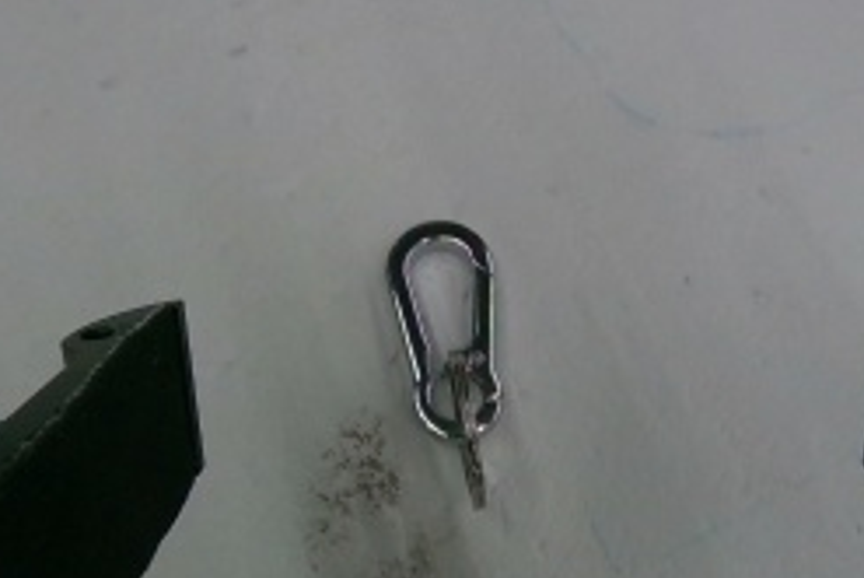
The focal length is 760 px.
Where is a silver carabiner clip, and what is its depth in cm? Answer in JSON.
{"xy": [470, 366], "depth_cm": 15.7}
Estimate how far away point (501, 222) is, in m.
0.173
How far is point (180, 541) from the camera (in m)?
0.150
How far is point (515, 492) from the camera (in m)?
0.153
